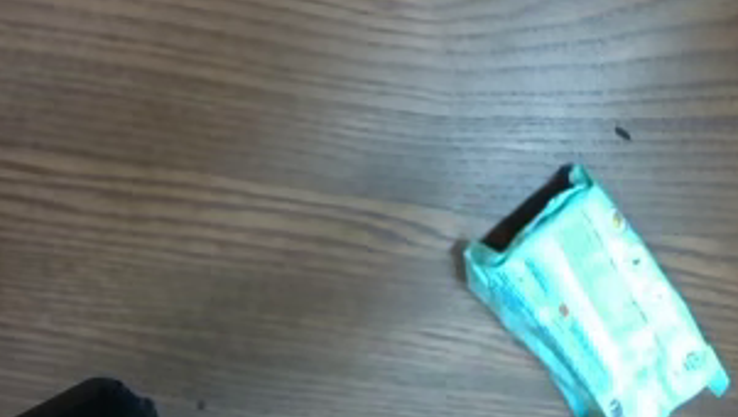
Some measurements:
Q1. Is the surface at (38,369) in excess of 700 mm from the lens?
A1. No

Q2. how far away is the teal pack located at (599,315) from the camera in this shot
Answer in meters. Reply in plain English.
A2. The range from the camera to the teal pack located at (599,315) is 0.332 m.

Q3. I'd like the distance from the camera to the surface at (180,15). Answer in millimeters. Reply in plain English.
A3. The surface at (180,15) appears at a camera distance of 353 mm.

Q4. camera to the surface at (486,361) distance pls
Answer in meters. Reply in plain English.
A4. The camera is separated from the surface at (486,361) by 0.362 m.

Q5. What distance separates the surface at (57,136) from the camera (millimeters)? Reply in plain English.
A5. The surface at (57,136) is at a depth of 357 mm.

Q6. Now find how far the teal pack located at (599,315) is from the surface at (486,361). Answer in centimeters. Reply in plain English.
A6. Between the surface at (486,361) and the teal pack located at (599,315), the distance is 5.8 cm.

